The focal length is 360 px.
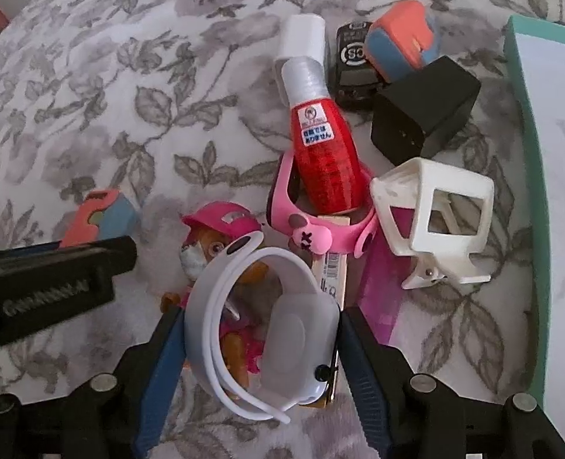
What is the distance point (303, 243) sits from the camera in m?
0.140

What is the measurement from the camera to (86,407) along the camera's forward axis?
0.062 metres

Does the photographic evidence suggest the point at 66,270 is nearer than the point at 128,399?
No

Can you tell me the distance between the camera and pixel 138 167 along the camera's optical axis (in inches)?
8.60

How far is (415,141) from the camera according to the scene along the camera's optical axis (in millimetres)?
148

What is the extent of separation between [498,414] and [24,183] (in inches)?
13.34

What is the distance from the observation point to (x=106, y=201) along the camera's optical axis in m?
0.173

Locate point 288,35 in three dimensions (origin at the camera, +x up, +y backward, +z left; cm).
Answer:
(10.6, -17.7, -0.5)

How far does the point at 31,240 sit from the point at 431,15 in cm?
34.0

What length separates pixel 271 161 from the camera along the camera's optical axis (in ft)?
0.644

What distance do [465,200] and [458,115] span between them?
0.136 ft

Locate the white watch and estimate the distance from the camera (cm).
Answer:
(275, 334), 12.5 cm

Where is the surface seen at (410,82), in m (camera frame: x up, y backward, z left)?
(0.067, -0.148, -0.059)

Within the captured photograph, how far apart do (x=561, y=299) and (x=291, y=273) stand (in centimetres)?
12.9

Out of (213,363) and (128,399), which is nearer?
(128,399)

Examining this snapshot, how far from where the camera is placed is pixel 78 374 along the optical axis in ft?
0.566

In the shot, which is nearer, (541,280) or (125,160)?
(541,280)

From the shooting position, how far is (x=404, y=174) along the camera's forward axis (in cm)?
13.2

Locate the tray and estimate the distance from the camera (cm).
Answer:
(538, 217), 13.3 cm
